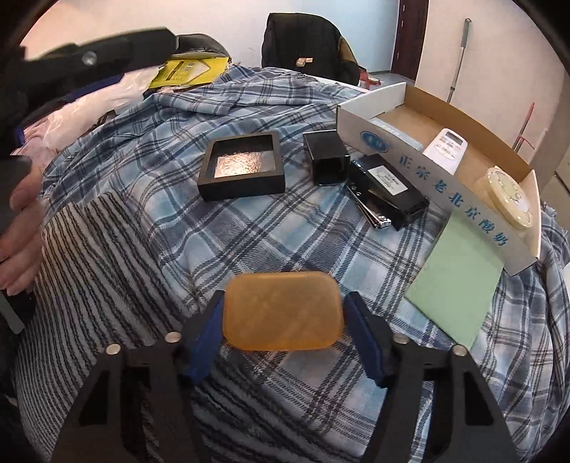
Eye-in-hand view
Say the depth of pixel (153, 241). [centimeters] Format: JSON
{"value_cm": 14.0}
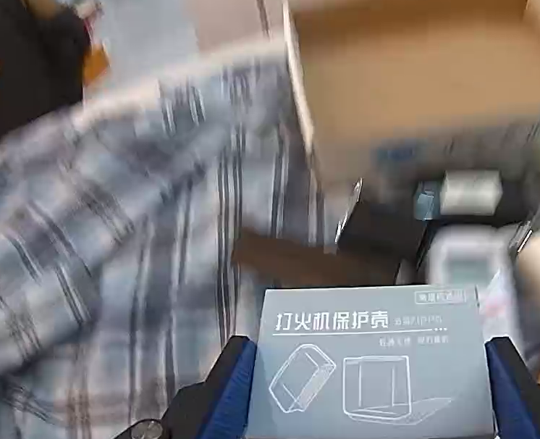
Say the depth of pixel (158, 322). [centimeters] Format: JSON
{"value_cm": 24.2}
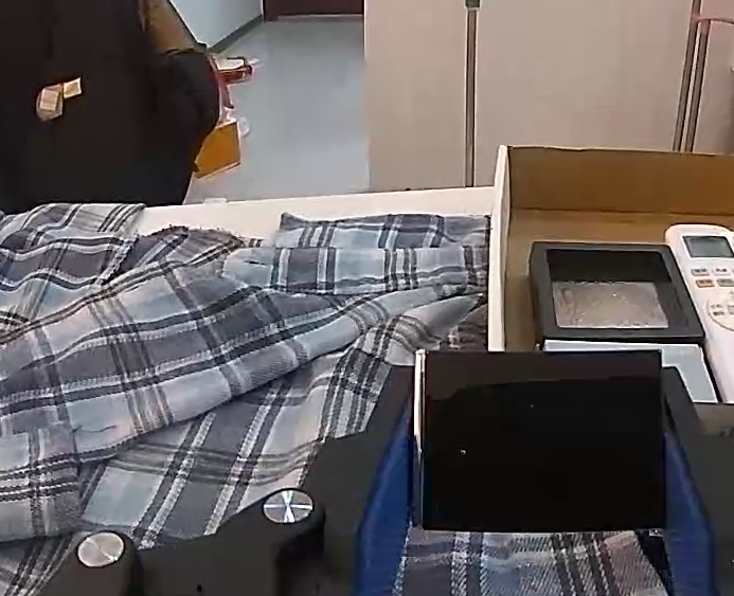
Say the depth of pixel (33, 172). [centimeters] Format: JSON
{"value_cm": 124.3}
